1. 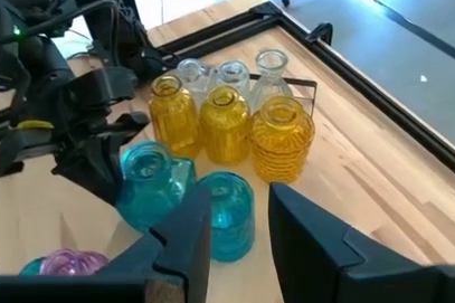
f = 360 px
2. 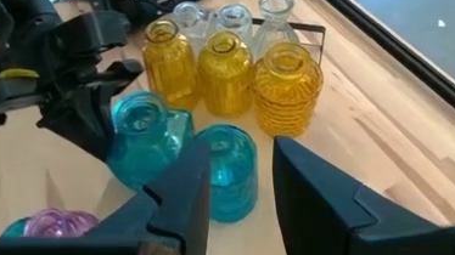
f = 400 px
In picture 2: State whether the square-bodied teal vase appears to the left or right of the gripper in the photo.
left
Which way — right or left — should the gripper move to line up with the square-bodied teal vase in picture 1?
left
